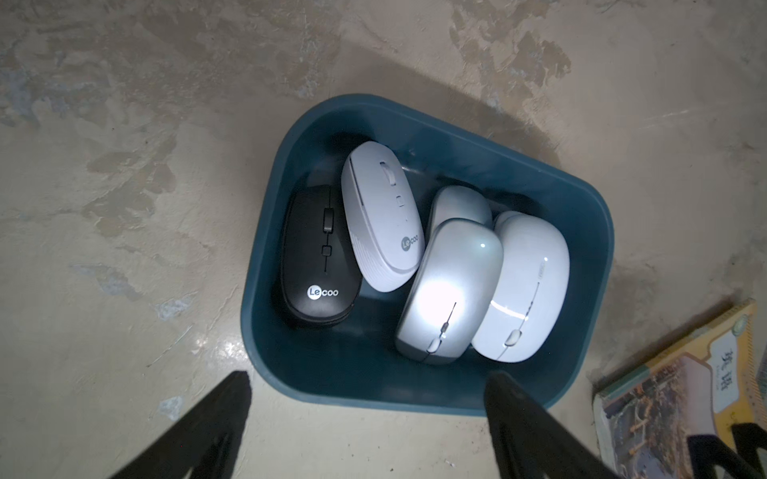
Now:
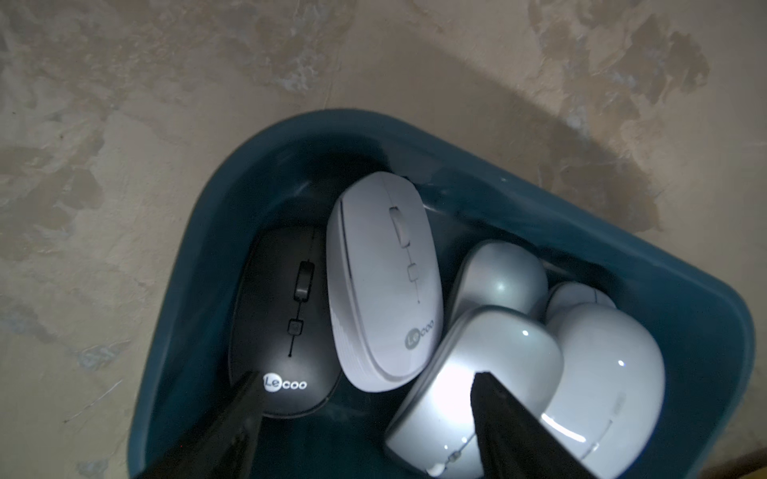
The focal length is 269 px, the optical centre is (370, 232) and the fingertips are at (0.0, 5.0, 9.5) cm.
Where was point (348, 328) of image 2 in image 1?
[363, 239]
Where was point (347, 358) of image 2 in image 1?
[365, 262]
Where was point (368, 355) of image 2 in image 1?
[379, 253]
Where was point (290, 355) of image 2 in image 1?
[325, 270]
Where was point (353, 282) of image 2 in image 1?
[364, 206]
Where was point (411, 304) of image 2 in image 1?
[401, 221]
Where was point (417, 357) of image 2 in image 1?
[411, 258]
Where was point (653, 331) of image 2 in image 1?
[560, 229]
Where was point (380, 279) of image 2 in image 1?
[380, 204]
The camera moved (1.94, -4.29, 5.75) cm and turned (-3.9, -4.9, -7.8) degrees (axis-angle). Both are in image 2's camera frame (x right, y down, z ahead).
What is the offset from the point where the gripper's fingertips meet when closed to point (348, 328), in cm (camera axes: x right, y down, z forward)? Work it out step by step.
Same point in image 1: (363, 239)
Lens distortion: small
With the camera's turn undone = (363, 239) rotated by (3.9, 4.9, 7.8) degrees = (386, 221)
Parallax in y = 221 - 328 = -107 px
Pixels from centre = 221 - 232 = -11 px
Depth = (focal length × move down - pixels from centre × move ahead) / parallax = (269 × (-4.29) - (-11) × 5.75) / (-107) = (-1154.01 - (-63.25)) / (-107) = -1090.76 / (-107) = 10.2 cm
Right of the camera ≈ -0.9 cm
Down from the camera ≈ 3.4 cm
Offset = (right, down, depth) - fingertips = (-0.9, 3.4, 10.2) - (0.0, 5.0, 9.5) = (-0.9, -1.6, 0.7) cm
Between the fingers? maybe
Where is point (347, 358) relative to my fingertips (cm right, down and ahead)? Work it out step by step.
Same point in image 1: (365, 262)
Lens distortion: small
With the camera's turn undone = (365, 262) rotated by (3.9, 4.9, 7.8) degrees = (385, 244)
Parallax in y = 244 - 358 = -114 px
Pixels from centre = 244 - 232 = 12 px
Depth = (focal length × move down - pixels from centre × move ahead) / parallax = (269 × (-4.29) - 12 × 5.75) / (-114) = (-1154.01 - 69) / (-114) = -1223.01 / (-114) = 10.7 cm
Right of the camera ≈ -0.9 cm
Down from the camera ≈ 4.7 cm
Offset = (right, down, depth) - fingertips = (-0.9, 4.7, 10.7) - (0.0, 5.0, 9.5) = (-0.9, -0.3, 1.2) cm
Between the fingers? maybe
